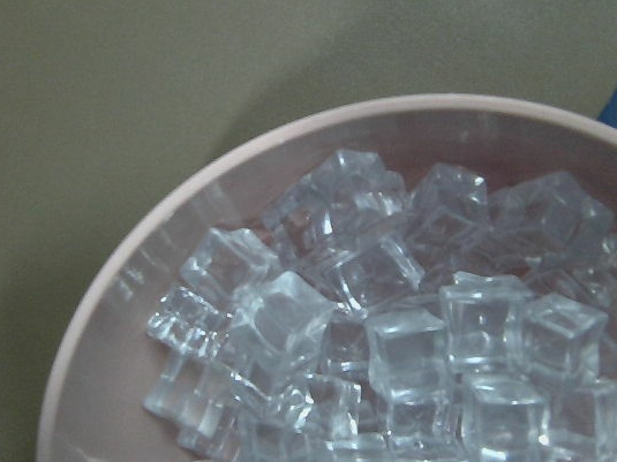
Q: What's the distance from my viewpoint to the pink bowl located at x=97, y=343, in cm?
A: 14 cm
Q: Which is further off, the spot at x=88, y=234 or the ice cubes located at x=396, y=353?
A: the spot at x=88, y=234
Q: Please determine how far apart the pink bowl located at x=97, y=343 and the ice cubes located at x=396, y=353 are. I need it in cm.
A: 9 cm
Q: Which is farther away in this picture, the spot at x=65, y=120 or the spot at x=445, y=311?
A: the spot at x=65, y=120
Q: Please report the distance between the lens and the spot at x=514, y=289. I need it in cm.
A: 17 cm
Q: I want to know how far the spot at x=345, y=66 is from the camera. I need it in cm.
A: 22 cm
